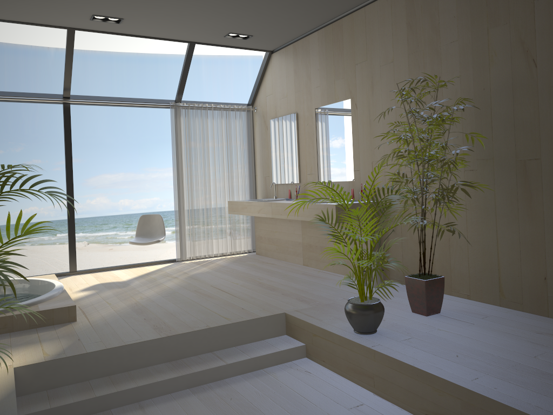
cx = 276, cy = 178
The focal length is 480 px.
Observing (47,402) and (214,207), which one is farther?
(214,207)

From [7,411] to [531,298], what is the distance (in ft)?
10.7

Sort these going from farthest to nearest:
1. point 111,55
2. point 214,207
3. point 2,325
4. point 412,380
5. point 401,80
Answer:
1. point 111,55
2. point 214,207
3. point 401,80
4. point 2,325
5. point 412,380

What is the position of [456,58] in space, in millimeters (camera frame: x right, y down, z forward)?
(1453, -973, 3856)

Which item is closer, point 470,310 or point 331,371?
point 331,371

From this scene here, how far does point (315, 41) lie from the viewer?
5541 millimetres

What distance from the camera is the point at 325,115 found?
17.8 feet

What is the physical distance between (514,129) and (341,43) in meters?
2.25

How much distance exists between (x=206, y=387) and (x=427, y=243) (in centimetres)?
225

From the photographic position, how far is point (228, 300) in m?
4.15

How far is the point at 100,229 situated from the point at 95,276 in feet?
34.9

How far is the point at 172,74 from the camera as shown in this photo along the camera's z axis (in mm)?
16398

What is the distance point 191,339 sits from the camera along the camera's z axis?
10.8ft

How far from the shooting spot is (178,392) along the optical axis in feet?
9.67

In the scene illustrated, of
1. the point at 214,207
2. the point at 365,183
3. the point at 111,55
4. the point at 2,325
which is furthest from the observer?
the point at 111,55

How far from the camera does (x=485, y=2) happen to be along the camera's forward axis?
362 cm

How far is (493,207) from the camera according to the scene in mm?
3615

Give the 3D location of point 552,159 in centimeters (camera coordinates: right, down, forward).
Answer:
(186, -13, 322)

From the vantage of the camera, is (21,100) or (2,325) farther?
(21,100)

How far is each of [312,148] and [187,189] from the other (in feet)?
5.90

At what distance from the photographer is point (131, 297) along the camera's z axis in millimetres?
4408

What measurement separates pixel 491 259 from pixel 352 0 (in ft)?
8.97

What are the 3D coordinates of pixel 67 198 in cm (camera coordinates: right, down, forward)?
(-248, 23, 569)
